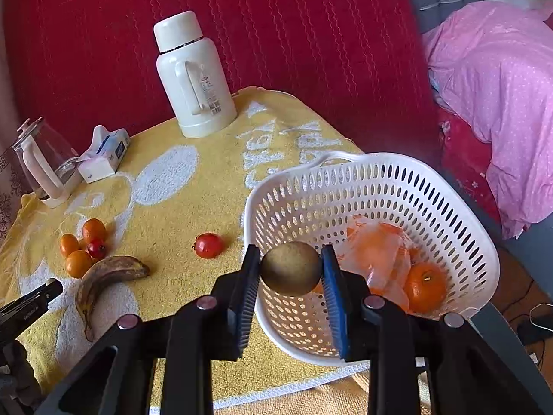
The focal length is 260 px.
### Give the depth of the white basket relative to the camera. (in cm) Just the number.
17.9

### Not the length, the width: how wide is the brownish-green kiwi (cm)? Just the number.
2.7

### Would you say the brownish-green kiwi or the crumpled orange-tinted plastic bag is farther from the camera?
crumpled orange-tinted plastic bag

